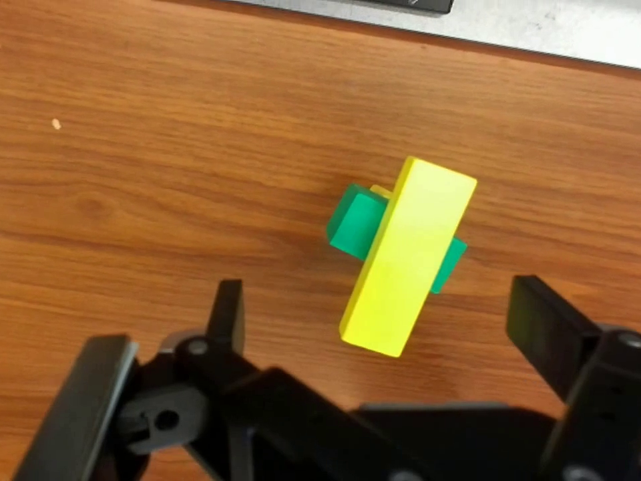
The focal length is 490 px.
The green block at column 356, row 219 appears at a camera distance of 23 cm.
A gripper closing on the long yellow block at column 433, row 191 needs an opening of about 3 cm.
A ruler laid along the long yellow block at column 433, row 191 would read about 9 cm.
